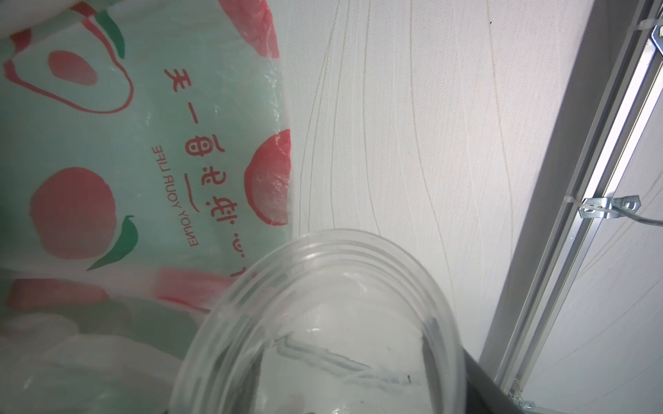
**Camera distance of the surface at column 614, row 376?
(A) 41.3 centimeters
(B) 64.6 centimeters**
A

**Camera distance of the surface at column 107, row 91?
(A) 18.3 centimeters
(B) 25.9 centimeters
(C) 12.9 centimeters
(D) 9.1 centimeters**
C

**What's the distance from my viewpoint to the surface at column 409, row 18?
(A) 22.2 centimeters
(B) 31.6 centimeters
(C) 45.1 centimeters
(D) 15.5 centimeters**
B

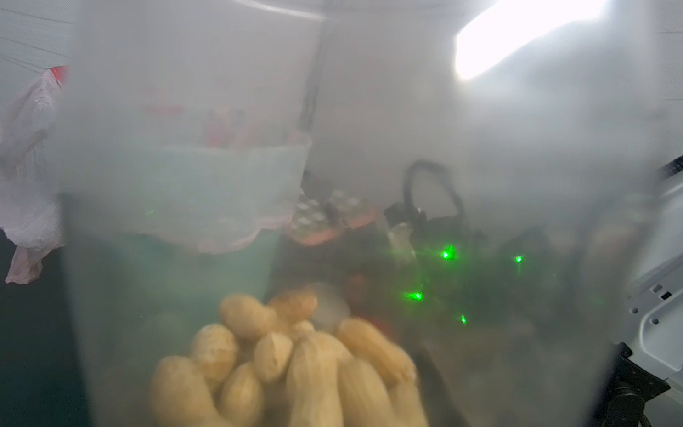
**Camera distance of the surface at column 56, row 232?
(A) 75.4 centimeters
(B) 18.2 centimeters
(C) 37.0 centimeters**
B

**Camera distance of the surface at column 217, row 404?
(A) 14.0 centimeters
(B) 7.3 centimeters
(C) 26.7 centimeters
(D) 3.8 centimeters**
B

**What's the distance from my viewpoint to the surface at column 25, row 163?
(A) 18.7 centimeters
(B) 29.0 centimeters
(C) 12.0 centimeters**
A

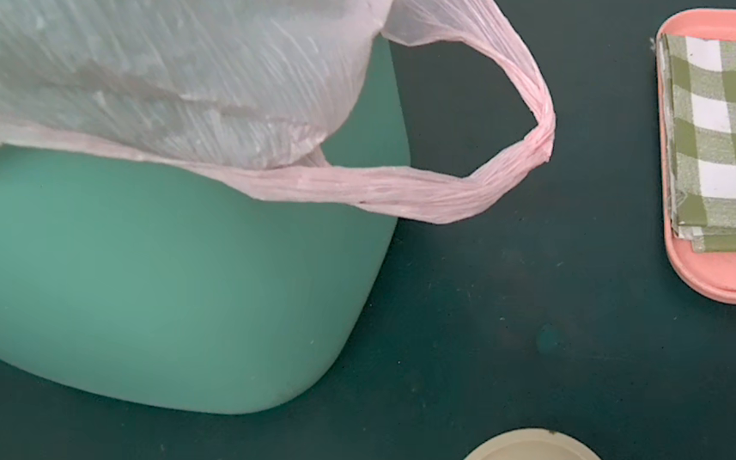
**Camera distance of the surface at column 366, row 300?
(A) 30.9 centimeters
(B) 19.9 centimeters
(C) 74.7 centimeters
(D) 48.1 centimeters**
A

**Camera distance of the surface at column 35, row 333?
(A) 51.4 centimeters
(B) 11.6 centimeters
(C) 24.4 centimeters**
C

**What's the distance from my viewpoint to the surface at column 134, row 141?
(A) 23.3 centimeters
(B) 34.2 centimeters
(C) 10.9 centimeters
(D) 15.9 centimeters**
D

